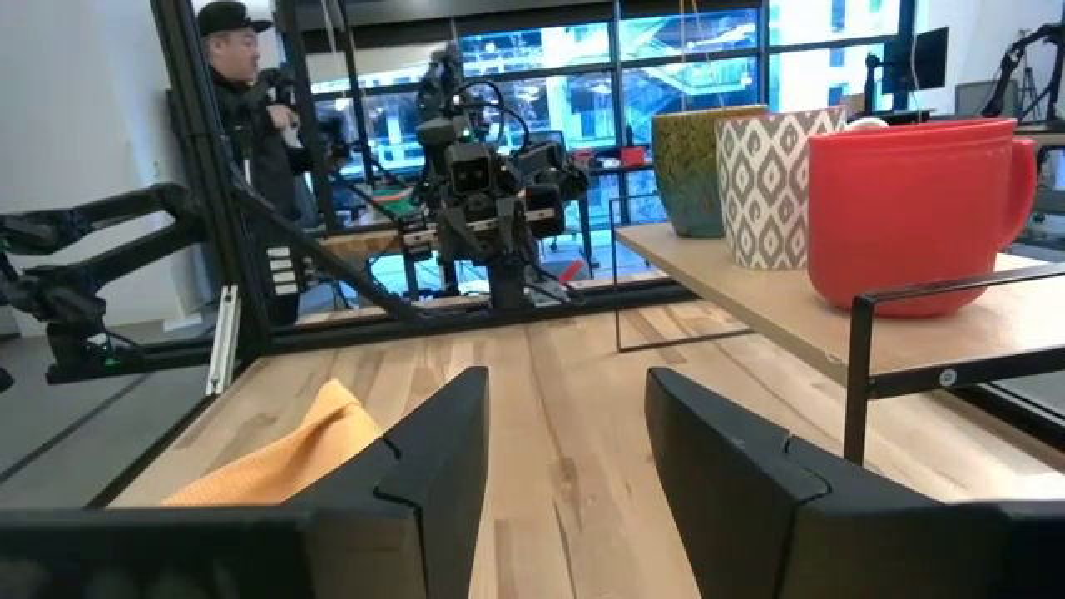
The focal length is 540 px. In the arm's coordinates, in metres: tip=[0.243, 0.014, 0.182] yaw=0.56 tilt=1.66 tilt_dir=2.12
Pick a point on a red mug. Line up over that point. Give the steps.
Red mug: at (922, 188)
Going straight down, the gripper lands: below the picture
Gap right in the picture ≈ 0.165 m
Gap up in the picture ≈ 0.139 m
Picture right, in the arm's axes = (cos(yaw), sin(yaw)) = (cos(0.56), sin(0.56)) = (0.847, 0.531)
Picture up, in the arm's axes = (-sin(yaw), cos(yaw)) = (-0.531, 0.847)
Move = gap right · picture right + gap up · picture up = 0.165 · (0.847, 0.531) + 0.139 · (-0.531, 0.847) = (0.066, 0.205) m
New position = tip + move = (0.243, 0.014) + (0.066, 0.205) = (0.309, 0.219) m
Distance to move = √(0.066² + 0.205²) = 0.215 m
Lined up already (within 0.02 m)? 0.215 ≥ 0.02, so no
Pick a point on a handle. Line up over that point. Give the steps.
Handle: at (1025, 173)
Going straight down, the gripper lands: below the picture
Gap right in the picture ≈ 0.233 m
Gap up in the picture ≈ 0.166 m
Picture right, in the arm's axes = (cos(yaw), sin(yaw)) = (cos(0.56), sin(0.56)) = (0.847, 0.531)
Picture up, in the arm's axes = (-sin(yaw), cos(yaw)) = (-0.531, 0.847)
Move = gap right · picture right + gap up · picture up = 0.233 · (0.847, 0.531) + 0.166 · (-0.531, 0.847) = (0.109, 0.264) m
New position = tip + move = (0.243, 0.014) + (0.109, 0.264) = (0.352, 0.278) m
Distance to move = √(0.109² + 0.264²) = 0.286 m
Lined up already (within 0.02 m)? 0.286 ≥ 0.02, so no
